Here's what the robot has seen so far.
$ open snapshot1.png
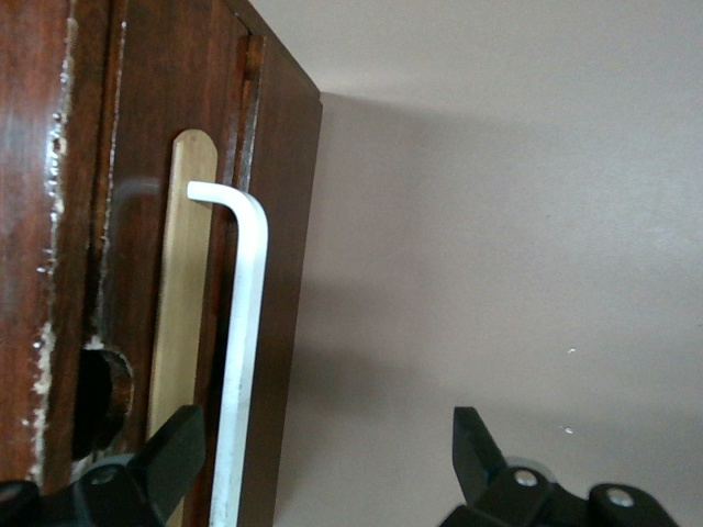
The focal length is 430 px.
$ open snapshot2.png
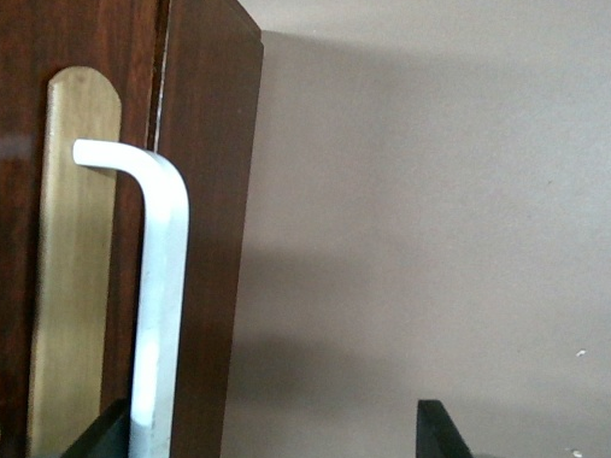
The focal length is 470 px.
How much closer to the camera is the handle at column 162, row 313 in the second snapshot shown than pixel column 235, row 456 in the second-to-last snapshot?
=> 3.8 cm
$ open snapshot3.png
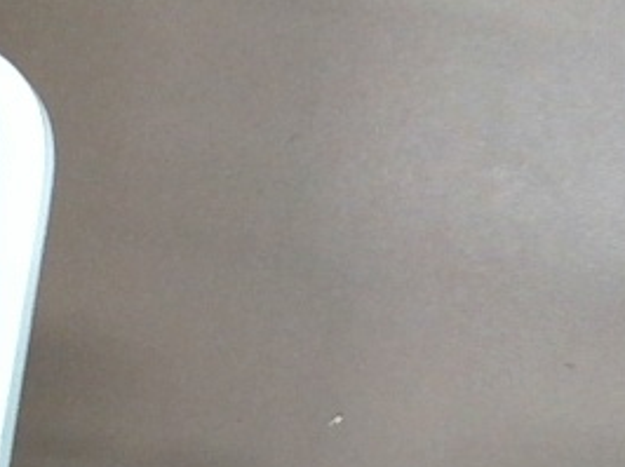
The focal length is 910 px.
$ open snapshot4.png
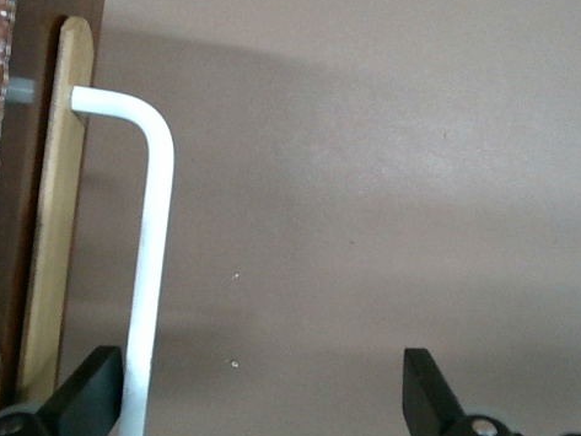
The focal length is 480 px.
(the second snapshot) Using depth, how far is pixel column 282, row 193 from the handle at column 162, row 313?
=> 15.6 cm
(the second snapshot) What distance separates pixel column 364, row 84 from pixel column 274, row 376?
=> 18.3 cm
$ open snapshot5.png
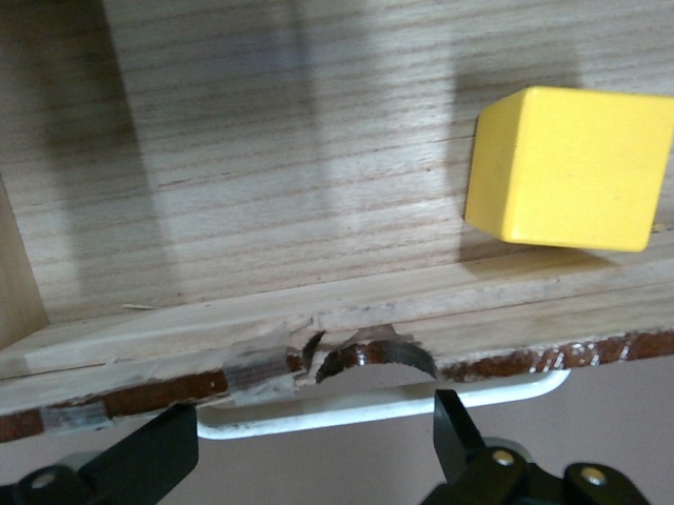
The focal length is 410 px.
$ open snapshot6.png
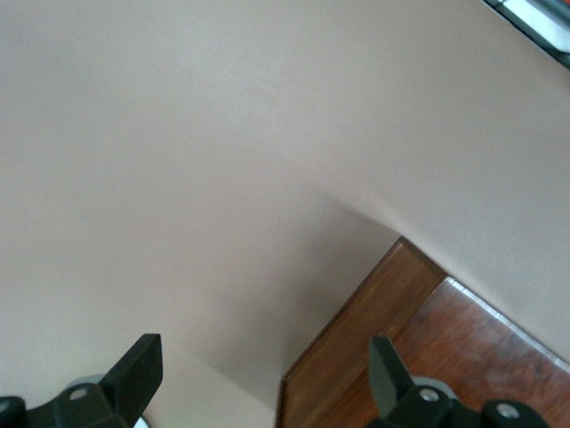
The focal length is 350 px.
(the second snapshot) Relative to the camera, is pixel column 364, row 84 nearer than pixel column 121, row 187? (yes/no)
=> No
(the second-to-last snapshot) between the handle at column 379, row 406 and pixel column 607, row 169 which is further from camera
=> The handle at column 379, row 406
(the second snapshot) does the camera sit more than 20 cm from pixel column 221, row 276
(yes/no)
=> Yes
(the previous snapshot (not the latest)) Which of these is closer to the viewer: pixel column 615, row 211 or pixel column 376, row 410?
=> Pixel column 615, row 211
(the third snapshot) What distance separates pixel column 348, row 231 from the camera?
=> 29.3 cm
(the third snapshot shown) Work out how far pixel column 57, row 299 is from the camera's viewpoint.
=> 28.6 cm
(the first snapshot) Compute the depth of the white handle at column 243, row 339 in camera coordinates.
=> 17.2 cm
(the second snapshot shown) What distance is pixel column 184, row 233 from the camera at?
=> 14.4 cm
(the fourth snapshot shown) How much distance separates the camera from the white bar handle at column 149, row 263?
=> 13.8 cm
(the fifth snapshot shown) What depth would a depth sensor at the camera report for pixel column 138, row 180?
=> 18.1 cm
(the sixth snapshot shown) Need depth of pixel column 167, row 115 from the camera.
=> 59.7 cm
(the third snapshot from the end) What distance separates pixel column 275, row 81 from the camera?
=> 29.7 cm
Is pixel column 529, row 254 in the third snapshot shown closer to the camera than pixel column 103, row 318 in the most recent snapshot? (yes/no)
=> Yes
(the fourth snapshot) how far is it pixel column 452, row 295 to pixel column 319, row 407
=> 11.4 cm
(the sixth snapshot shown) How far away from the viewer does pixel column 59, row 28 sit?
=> 59.0 cm
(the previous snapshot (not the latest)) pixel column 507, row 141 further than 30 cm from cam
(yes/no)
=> No
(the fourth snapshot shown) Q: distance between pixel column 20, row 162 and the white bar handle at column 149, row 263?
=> 4.3 cm
